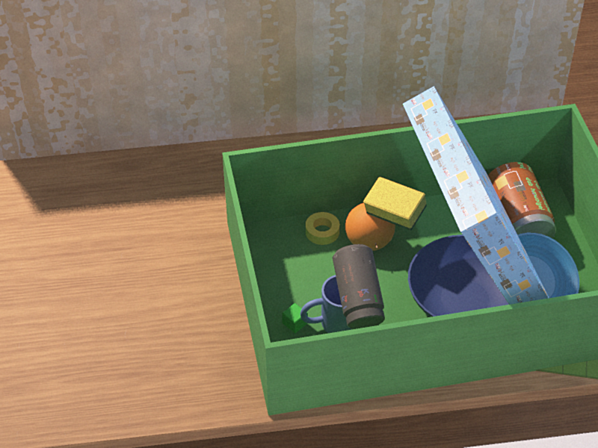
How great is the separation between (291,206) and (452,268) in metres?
0.296

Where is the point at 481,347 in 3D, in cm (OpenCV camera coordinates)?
(27.2, 18.4, 180.4)

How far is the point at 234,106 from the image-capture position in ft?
7.423

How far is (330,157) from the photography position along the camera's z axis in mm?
2008

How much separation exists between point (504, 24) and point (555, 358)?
0.664 meters

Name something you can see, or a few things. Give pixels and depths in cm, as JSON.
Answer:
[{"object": "jar", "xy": [522, 198], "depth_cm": 200.2}, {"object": "cube", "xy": [293, 318], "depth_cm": 191.0}]

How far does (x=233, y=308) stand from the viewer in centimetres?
196.4

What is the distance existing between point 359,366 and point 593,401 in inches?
49.42

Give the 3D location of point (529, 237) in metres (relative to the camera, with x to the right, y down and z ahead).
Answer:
(0.366, 0.022, 1.922)

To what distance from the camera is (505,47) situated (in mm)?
2245

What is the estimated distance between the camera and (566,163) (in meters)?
2.096

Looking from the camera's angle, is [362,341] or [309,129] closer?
[362,341]

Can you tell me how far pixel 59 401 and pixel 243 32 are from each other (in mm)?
725

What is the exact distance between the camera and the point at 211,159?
7.204 feet

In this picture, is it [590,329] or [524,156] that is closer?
[590,329]

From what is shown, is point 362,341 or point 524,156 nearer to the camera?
point 362,341

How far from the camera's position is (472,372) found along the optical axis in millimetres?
1849

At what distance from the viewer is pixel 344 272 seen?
182.9 centimetres
